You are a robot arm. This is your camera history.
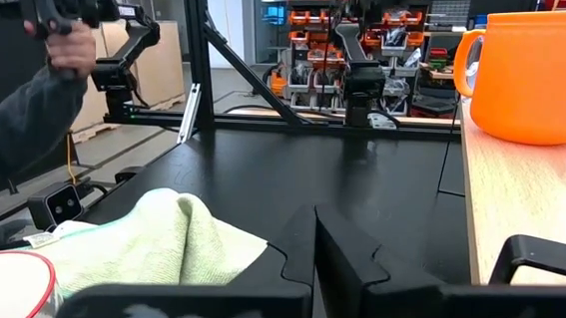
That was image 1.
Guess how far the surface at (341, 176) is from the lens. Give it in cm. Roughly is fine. ~52 cm
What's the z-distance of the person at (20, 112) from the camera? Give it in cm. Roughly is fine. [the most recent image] ~46 cm
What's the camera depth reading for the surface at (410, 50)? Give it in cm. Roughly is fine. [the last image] ~192 cm
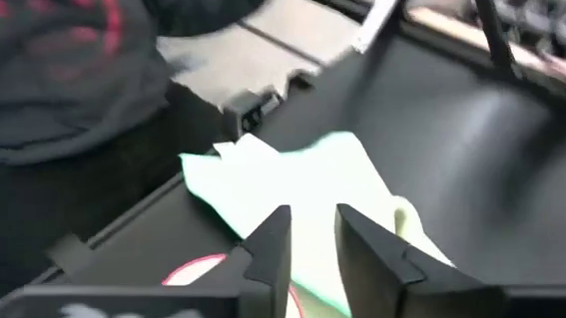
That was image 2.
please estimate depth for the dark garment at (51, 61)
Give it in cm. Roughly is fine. ~47 cm
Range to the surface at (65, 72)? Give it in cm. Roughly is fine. ~49 cm
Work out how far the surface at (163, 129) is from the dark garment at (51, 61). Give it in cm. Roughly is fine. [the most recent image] ~22 cm
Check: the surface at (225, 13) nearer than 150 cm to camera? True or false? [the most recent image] true
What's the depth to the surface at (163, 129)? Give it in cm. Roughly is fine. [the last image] ~64 cm
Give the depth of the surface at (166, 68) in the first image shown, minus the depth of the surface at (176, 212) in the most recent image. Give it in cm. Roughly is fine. 325 cm
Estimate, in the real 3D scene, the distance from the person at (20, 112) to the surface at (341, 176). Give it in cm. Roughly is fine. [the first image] ~49 cm
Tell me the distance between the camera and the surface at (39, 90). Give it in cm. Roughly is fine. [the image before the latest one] ~45 cm
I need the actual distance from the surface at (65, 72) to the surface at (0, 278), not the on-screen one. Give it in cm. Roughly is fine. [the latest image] ~33 cm
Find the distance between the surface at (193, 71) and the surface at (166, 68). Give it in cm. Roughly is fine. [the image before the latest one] ~314 cm
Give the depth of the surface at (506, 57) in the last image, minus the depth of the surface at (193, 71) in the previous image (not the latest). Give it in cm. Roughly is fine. -18 cm
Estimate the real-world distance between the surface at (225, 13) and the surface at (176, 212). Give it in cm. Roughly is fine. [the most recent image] ~51 cm
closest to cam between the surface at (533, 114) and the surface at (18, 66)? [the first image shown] the surface at (533, 114)
